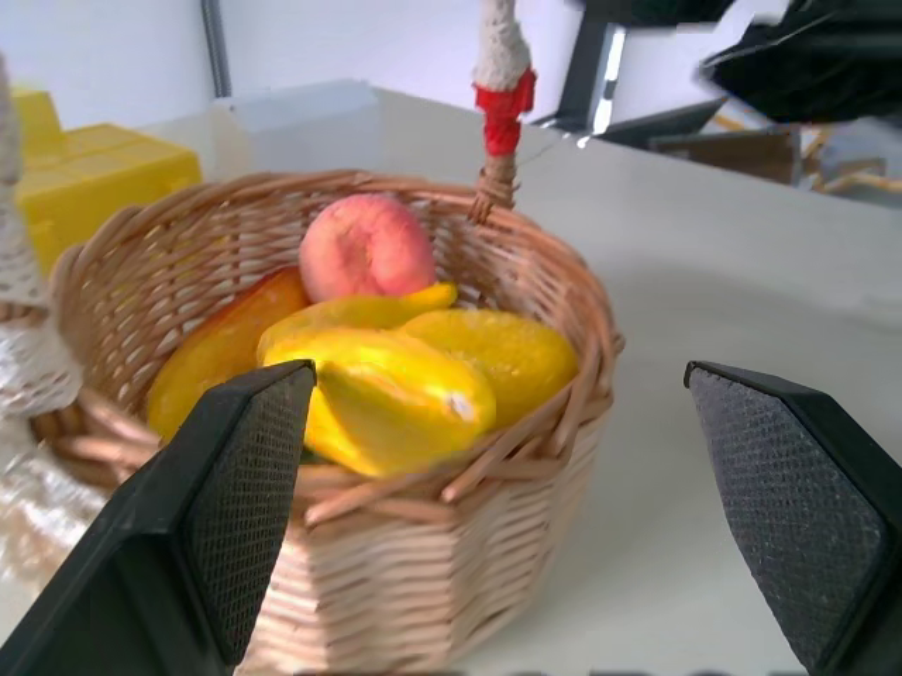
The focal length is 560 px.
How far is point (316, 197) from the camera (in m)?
0.277
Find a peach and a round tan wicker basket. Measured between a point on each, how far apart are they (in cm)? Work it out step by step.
Peach: at (368, 245), depth ≈ 24.5 cm
Round tan wicker basket: at (399, 571), depth ≈ 14.9 cm
Gap across the image ≈ 10.6 cm
Depth gap = 24.5 - 14.9 = 9.6 cm
Straight-line distance = √(gap across the image² + depth gap²) = √(10.6² + 9.6²) = 14.3 cm
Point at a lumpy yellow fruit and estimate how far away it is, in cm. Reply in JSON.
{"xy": [524, 358], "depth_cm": 18.7}
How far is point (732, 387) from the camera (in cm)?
8.8
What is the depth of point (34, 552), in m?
0.150
